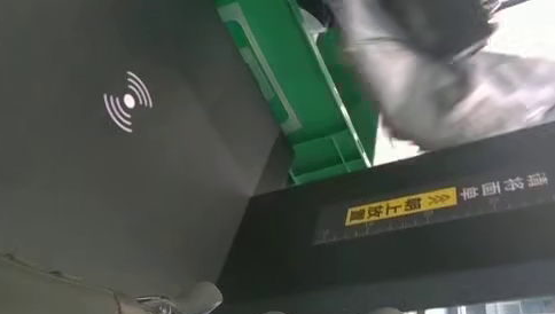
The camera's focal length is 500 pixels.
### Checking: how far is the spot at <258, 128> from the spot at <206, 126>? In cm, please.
10.9 centimetres

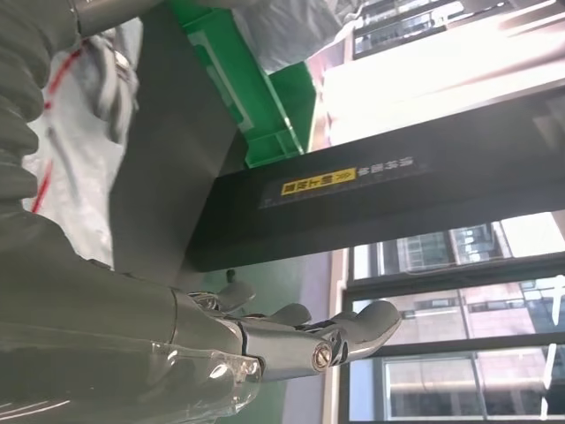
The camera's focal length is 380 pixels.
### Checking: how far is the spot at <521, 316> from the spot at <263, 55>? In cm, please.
298.2 centimetres

